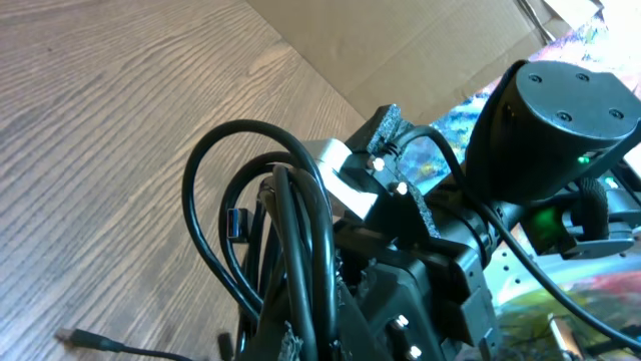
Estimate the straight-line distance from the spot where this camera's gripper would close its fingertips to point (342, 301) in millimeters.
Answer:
19

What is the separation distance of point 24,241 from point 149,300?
0.355ft

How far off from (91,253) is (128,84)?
22.5 cm

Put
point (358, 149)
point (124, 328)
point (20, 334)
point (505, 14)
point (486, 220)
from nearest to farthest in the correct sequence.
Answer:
point (358, 149) → point (486, 220) → point (20, 334) → point (124, 328) → point (505, 14)

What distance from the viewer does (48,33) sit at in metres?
0.365

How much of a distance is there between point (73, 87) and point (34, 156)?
0.102m

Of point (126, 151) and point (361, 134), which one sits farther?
point (126, 151)

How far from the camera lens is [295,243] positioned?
8.1 cm

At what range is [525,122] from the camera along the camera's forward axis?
0.155 metres

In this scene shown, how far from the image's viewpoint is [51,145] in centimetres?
30.7

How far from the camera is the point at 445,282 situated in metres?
0.153

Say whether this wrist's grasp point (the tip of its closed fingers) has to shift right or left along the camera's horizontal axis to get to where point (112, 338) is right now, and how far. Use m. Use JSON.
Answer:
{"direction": "left", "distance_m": 0.171}

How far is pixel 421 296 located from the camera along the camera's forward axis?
14.8 cm

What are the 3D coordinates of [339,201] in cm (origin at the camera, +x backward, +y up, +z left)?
(-15.4, -0.9, -0.8)

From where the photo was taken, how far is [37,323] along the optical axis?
239 mm

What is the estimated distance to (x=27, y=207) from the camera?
10.63 inches

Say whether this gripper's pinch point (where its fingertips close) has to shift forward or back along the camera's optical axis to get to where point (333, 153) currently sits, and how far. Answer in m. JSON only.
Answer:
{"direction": "forward", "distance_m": 0.054}

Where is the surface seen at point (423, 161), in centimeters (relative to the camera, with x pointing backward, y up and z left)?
(-99.9, 5.8, -31.2)

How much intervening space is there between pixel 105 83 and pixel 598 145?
0.461 m

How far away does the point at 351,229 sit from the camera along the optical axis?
20.1cm

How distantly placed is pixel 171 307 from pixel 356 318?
298 millimetres

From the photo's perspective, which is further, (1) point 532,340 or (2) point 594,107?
(1) point 532,340

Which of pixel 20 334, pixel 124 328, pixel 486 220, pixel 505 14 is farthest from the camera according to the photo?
pixel 505 14

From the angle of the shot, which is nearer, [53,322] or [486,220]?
[486,220]

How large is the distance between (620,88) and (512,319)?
1.534 meters

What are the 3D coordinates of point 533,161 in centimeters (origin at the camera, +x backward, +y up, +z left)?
(-16.4, 1.0, -10.8)

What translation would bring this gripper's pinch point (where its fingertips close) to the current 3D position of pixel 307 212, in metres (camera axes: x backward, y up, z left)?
(0.008, 0.025, 0.003)
